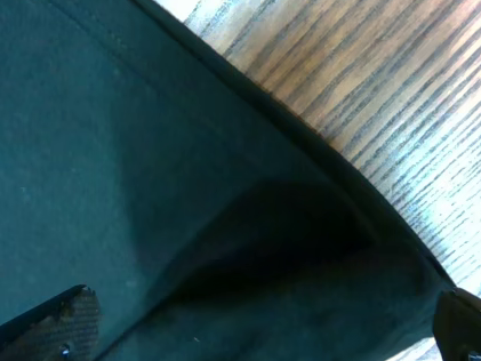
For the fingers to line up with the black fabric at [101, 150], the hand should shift 0.060 m to the left.
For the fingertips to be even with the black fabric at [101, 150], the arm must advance 0.052 m.
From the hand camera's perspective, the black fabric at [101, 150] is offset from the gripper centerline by 0.023 m up.
